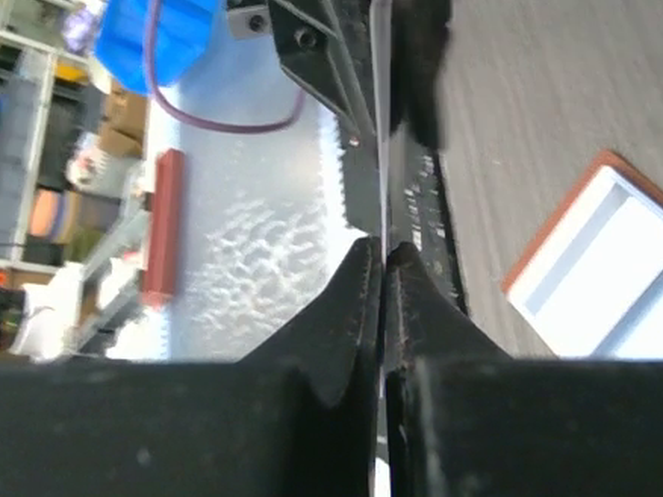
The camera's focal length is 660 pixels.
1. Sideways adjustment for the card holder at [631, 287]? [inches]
4.7 to the right
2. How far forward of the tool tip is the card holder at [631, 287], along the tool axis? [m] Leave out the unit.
0.080
